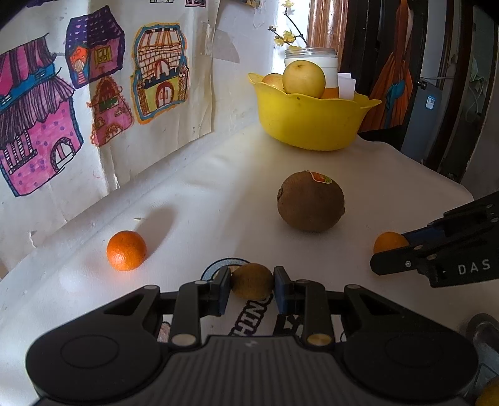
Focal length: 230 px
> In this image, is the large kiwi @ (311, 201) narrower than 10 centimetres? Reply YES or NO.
YES.
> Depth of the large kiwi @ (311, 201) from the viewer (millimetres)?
190 millimetres.
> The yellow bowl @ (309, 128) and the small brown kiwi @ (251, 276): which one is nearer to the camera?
The small brown kiwi.
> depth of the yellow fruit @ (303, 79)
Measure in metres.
0.237 metres.
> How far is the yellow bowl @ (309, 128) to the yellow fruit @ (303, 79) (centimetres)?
7.5 centimetres.
